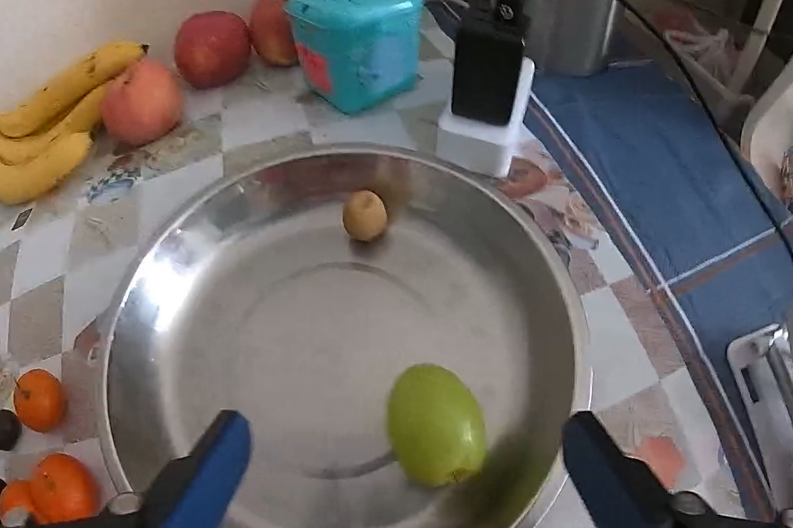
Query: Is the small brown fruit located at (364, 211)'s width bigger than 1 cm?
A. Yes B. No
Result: A.
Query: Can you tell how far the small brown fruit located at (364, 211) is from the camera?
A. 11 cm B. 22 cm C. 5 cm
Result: B.
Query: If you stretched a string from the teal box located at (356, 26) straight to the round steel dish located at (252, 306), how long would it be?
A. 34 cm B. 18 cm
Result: B.
